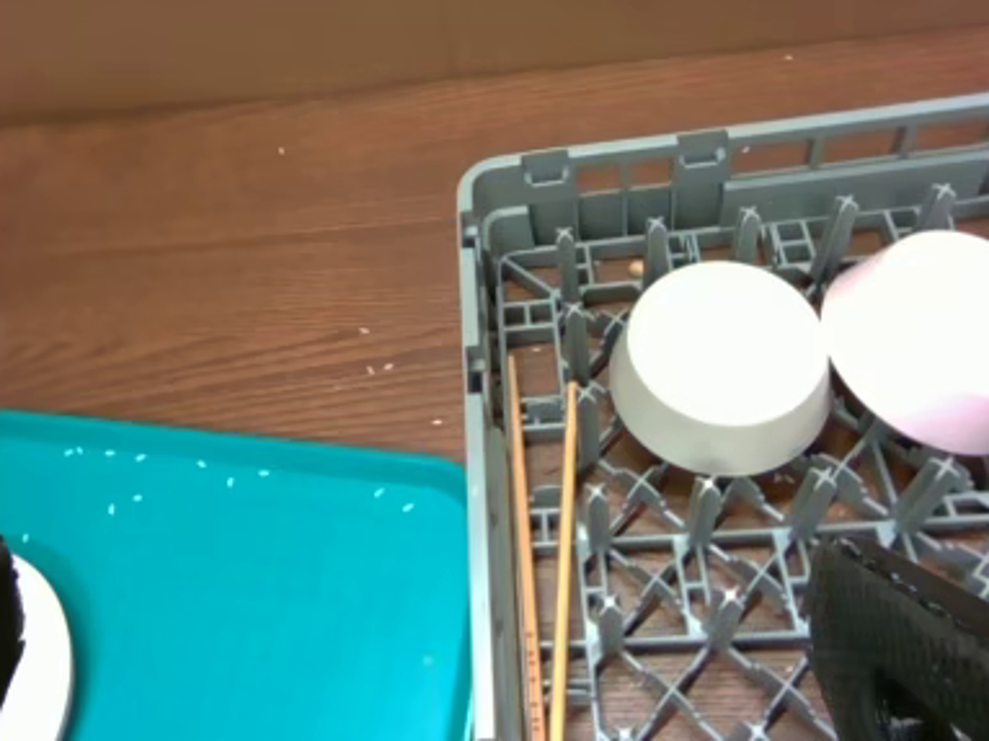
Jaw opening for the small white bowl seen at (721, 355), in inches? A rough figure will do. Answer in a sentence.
The small white bowl seen at (721, 355) is approximately 4 inches in width.
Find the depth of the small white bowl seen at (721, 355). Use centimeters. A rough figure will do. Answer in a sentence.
The small white bowl seen at (721, 355) has a depth from the camera of 43 centimeters.
